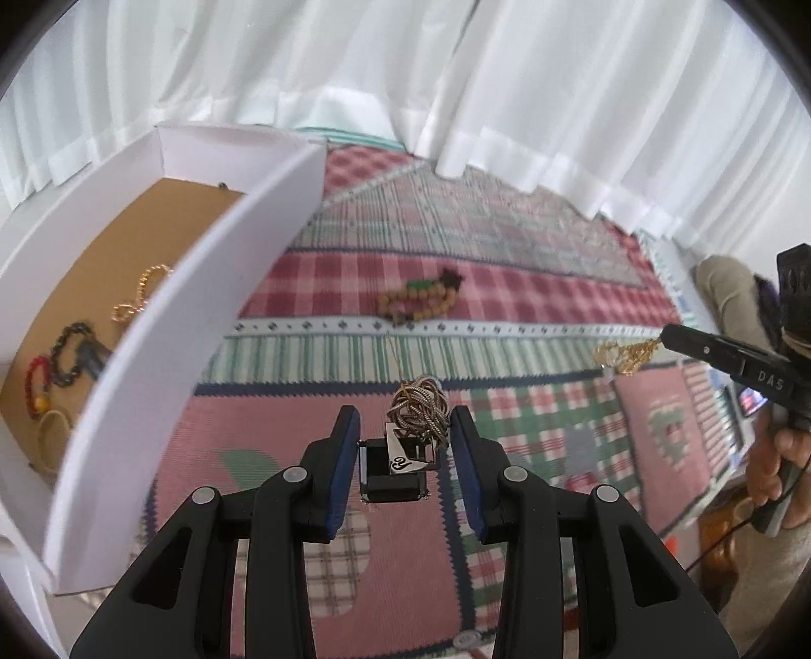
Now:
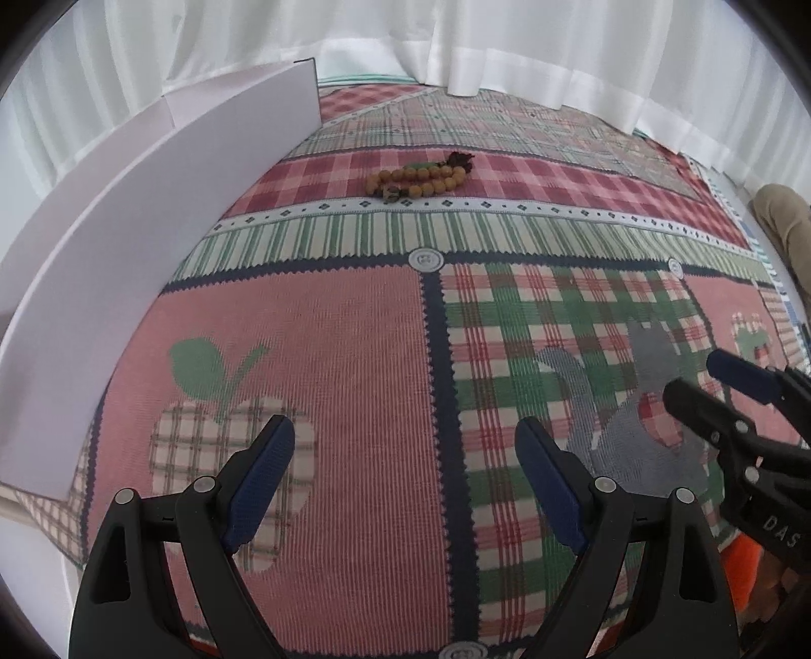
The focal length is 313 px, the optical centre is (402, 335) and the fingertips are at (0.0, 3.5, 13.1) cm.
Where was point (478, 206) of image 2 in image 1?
[464, 331]
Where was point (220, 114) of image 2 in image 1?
[248, 220]
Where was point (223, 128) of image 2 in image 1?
[248, 233]
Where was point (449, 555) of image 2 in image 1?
[457, 583]
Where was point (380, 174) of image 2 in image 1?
[388, 293]
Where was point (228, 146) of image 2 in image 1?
[250, 249]
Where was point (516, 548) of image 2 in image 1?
[492, 576]
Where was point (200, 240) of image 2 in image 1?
[223, 339]
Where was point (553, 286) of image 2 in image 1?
[515, 405]
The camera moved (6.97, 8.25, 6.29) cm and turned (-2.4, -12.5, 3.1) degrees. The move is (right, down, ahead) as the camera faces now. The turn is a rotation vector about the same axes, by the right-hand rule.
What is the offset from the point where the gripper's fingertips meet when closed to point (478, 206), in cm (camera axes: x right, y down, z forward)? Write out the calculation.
In image 1: (464, 331)
Lens distortion: too large to triangulate
Depth: about 23.5 cm
Right of the camera: about 6.1 cm
Down from the camera: about -10.6 cm
Offset = (right, down, depth) - fingertips = (6.1, -10.6, 23.5) - (0.0, 3.5, 13.1) = (6.1, -14.1, 10.4) cm
Between the fingers? no
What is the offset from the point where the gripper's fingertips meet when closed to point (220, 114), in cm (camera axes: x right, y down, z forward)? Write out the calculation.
In image 1: (248, 220)
Lens distortion: too large to triangulate
Depth: about 17.6 cm
Right of the camera: about -15.0 cm
Down from the camera: about -18.2 cm
Offset = (right, down, depth) - fingertips = (-15.0, -18.2, 17.6) - (0.0, 3.5, 13.1) = (-15.0, -21.7, 4.5) cm
Between the fingers? no
